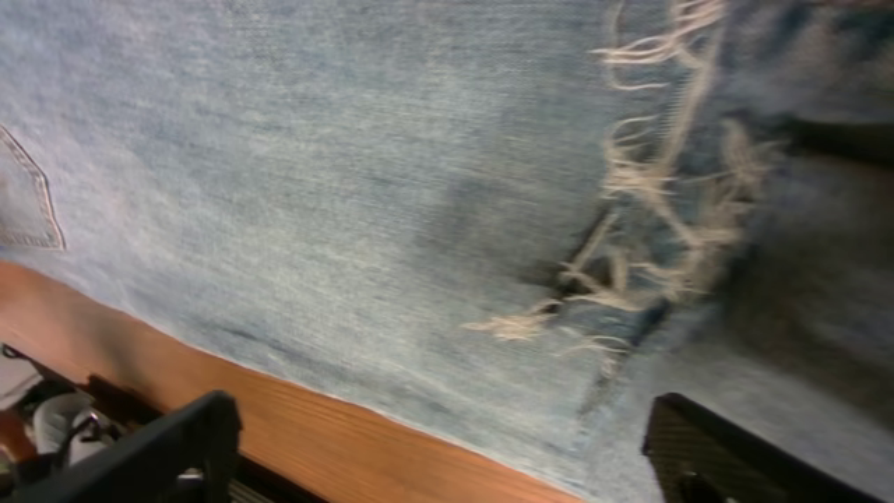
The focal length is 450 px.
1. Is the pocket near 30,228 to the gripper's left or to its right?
left
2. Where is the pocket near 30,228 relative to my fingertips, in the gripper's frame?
30.1 cm left, 5.0 cm down and 22.9 cm forward
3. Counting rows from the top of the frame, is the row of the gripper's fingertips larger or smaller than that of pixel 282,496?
smaller
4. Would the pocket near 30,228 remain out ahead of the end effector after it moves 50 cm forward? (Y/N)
N
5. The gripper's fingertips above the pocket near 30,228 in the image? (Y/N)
N
